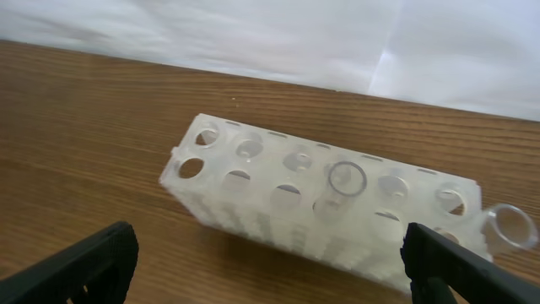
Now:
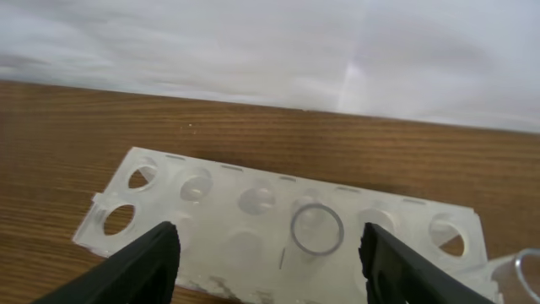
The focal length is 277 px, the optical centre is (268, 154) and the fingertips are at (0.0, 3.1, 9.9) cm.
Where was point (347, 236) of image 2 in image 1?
[368, 187]
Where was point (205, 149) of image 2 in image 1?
[247, 120]
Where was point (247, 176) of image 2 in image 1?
[290, 142]
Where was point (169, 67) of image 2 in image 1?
[218, 46]
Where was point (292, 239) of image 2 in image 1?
[328, 183]
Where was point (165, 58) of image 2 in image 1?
[216, 37]
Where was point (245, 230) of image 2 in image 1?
[287, 182]
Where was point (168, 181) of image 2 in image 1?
[227, 142]
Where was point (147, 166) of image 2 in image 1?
[208, 130]
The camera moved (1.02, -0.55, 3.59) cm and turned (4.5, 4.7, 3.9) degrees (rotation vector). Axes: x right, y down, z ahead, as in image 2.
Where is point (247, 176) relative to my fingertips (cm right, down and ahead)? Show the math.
Same point in image 1: (290, 142)
Lens distortion: small
Corrected for the turn = (290, 142) rotated by (-4.5, -4.7, -3.9) degrees = (267, 163)
Shift in x = 267 - 247 = 20 px
Pixels from centre = 267 - 268 = -1 px
Depth = (focal length × move right - pixels from centre × move ahead) / shift = (277 × 1.02 - (-1) × 3.59) / 20 = (282.54 - (-3.59)) / 20 = 286.13 / 20 = 14.3 cm
Right of the camera = (x - centre x) × depth / focal length = (247 - 268) × 14.3 / 277 = -1.1 cm
Down from the camera = (y - centre y) × depth / focal length = (176 - 154) × 14.3 / 277 = 1.1 cm
From the fingertips = (right, down, depth) - fingertips = (-1.1, 1.1, 14.3) - (0.0, 3.1, 9.9) = (-1.1, -2.0, 4.4) cm
If I closed now, would that point be between the fingertips? no
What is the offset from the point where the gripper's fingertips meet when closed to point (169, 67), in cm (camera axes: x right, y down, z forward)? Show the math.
Same point in image 1: (218, 46)
Lens distortion: small
Corrected for the turn = (218, 46) rotated by (-4.5, -4.7, -3.9) degrees = (189, 73)
Shift in x = 189 - 169 = 20 px
Pixels from centre = 189 - 268 = -79 px
Depth = (focal length × move right - pixels from centre × move ahead) / shift = (277 × 1.02 - (-79) × 3.59) / 20 = (282.54 - (-283.61)) / 20 = 566.15 / 20 = 28.3 cm
Right of the camera ≈ -10.3 cm
Down from the camera ≈ -8.9 cm
From the fingertips = (right, down, depth) - fingertips = (-10.3, -8.9, 28.3) - (0.0, 3.1, 9.9) = (-10.3, -12.0, 18.4) cm
If I closed now, would that point be between the fingertips? no
